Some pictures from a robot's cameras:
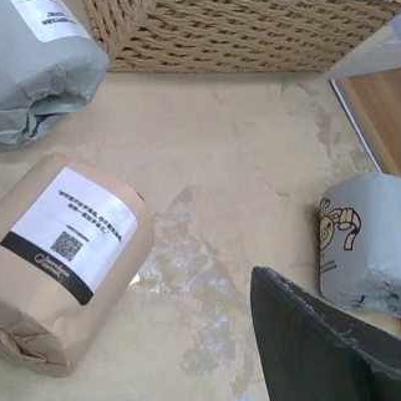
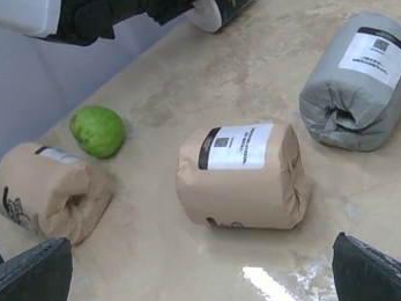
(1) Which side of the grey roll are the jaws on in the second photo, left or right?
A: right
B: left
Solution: B
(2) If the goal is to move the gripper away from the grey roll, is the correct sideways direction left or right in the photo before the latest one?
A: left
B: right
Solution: B
